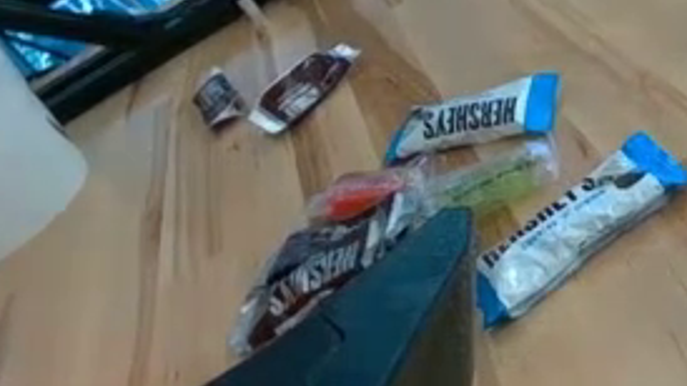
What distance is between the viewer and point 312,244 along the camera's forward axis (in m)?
0.376

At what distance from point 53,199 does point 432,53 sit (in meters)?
0.289

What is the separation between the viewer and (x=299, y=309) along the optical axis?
0.351m

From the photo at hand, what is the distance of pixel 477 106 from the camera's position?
1.250 ft

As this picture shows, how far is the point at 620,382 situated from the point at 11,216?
45.4 cm

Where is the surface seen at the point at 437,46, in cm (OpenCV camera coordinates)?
(5.7, -8.8, 48.1)

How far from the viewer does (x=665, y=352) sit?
9.65 inches

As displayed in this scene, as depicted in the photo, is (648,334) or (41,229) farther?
(41,229)

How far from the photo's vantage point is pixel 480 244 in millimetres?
330

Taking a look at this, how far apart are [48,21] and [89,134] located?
0.099 m

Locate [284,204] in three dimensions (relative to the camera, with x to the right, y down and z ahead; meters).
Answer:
(-0.028, 0.005, 0.445)

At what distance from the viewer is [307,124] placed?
19.68 inches

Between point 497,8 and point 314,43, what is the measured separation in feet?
0.527

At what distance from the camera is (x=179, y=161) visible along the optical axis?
56.4 cm

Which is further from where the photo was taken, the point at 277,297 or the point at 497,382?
the point at 277,297

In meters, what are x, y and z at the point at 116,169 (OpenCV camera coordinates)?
(-0.152, -0.019, 0.613)

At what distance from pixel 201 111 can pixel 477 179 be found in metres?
0.301

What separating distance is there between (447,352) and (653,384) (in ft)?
0.598

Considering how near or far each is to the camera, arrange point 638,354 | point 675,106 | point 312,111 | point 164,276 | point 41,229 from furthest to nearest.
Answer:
1. point 41,229
2. point 312,111
3. point 164,276
4. point 675,106
5. point 638,354

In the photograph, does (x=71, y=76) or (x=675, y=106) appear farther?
(x=71, y=76)

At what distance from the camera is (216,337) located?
39.4 centimetres

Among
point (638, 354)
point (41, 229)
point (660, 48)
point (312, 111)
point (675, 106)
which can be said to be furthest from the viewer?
point (41, 229)

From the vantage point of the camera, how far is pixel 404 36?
0.519 meters
